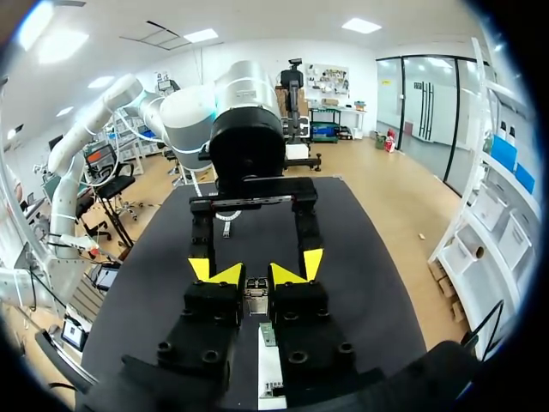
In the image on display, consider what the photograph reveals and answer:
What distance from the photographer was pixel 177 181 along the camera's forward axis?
248.7cm

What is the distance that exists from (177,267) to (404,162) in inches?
142.42

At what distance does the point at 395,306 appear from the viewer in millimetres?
228

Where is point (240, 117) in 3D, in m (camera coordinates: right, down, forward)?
(-0.019, -0.068, 0.138)

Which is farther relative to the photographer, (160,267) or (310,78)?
(310,78)

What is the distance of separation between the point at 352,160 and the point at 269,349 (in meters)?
2.967

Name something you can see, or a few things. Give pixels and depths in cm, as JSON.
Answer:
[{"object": "optical module", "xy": [255, 293], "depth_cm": 11.4}]

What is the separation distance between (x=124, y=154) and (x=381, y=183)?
545.9cm

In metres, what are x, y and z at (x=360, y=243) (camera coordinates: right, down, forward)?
(0.234, 0.104, 0.383)

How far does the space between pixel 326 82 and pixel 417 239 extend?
3.479 metres

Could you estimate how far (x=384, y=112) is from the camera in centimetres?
326.2

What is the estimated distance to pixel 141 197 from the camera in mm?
2242

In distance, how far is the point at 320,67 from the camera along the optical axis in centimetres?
293.4

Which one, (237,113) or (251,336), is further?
(251,336)

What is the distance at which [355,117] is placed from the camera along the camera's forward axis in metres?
3.548

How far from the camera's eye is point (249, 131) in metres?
0.137

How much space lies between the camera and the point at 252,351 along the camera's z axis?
212 mm

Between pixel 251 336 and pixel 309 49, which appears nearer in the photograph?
pixel 251 336
